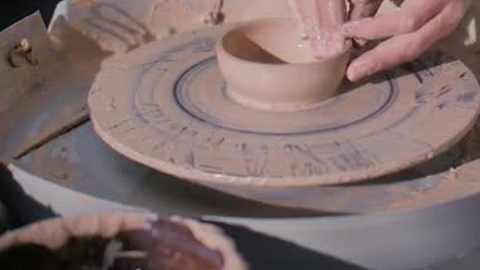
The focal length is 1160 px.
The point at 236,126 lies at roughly 884 mm from the camera.
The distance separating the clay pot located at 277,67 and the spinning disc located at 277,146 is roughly 64 mm.
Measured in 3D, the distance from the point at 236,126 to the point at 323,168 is 93 mm.
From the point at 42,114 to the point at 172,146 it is 187 mm.
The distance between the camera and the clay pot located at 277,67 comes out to 885 mm.
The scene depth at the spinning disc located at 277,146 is 858 mm.
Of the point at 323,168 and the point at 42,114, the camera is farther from the point at 42,114.
